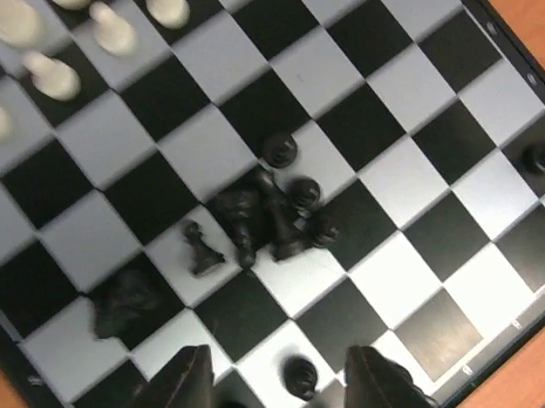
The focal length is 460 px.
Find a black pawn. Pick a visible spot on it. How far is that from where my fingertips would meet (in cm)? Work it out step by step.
Where the fingertips would meet: at (280, 373), depth: about 9.5 cm
Black pawn: at (300, 375), depth: about 19.0 cm
Forward = object depth - fingertip depth = 19.0 - 9.5 = 9.5 cm
Right of the fingertips: about 0.9 cm
Down from the fingertips: about 3.5 cm
Total distance = sqrt(forward^2 + right^2 + down^2) = sqrt(9.5^2 + 0.9^2 + 3.5^2) = 10.2 cm
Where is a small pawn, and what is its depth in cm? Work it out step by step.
Location: (55, 80)
Opposite edges: (23, 60), (78, 92)
Size in the image = sqrt((78 - 23)^2 + (92 - 60)^2) = 64 px
Actual size: about 2.6 cm
Depth = focal length * actual size / size in the image = 460 * 2.6 / 64 = 18.7 cm
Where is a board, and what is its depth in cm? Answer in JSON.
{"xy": [358, 45], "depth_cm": 21.4}
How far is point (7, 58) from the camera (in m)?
0.199
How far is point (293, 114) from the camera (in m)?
0.208
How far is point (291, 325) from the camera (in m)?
0.199
